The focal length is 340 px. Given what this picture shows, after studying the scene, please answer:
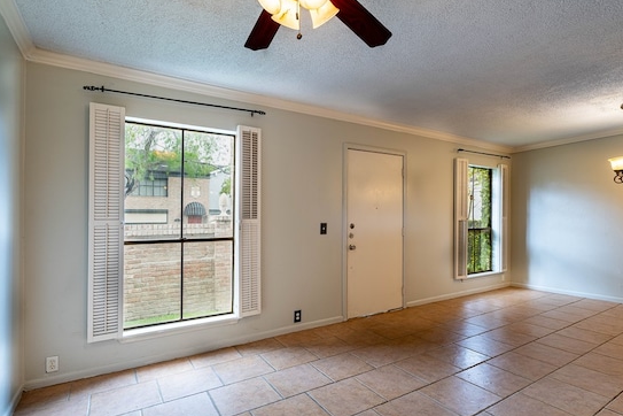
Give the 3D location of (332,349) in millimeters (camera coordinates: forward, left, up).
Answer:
(3225, -206, -1379)

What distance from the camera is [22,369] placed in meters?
2.54

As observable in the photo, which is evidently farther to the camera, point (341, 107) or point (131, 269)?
point (341, 107)

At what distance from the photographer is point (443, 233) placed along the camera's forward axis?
16.5ft

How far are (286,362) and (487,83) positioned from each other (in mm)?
3113

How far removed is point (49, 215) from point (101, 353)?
3.82 feet

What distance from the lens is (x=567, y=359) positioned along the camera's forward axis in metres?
2.90

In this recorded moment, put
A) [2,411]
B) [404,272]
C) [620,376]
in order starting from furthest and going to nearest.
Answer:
[404,272] → [620,376] → [2,411]

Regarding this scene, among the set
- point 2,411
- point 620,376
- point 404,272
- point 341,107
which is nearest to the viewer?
point 2,411

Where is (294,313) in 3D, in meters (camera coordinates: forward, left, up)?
(3.71, 0.18, -1.17)

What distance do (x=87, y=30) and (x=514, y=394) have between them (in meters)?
3.92

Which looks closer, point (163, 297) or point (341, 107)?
point (163, 297)

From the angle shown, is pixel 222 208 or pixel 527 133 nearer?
pixel 222 208

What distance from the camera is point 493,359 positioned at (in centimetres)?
296

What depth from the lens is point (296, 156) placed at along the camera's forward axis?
3.77m

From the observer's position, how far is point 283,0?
59.5 inches

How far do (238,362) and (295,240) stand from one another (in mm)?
1343

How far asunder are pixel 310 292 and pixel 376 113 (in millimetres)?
2262

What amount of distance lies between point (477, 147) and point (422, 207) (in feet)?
5.44

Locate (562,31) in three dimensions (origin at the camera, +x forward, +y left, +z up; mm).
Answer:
(2144, -1656, 1158)

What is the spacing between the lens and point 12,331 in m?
2.34

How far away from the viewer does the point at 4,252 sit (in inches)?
86.6

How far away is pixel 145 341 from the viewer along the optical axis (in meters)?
2.97
